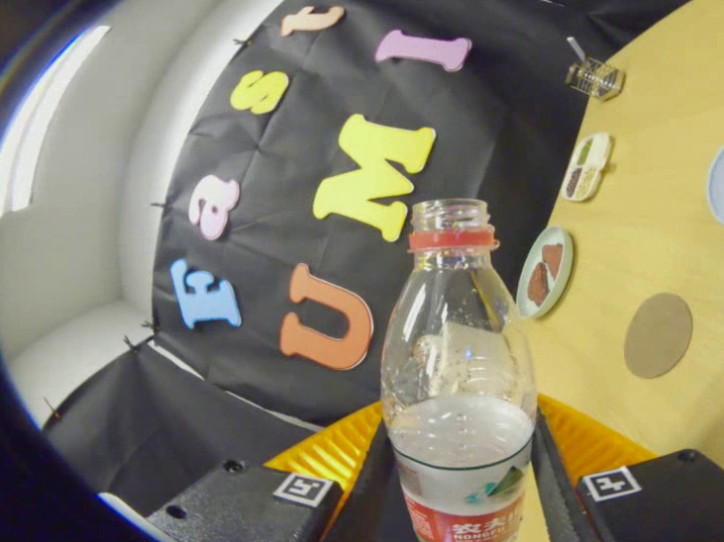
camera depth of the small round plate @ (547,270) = 53 centimeters.
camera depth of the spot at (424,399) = 9 centimeters.
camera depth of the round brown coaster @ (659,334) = 21 centimeters.
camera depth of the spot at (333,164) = 89 centimeters.
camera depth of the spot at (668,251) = 23 centimeters.
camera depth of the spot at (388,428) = 11 centimeters.
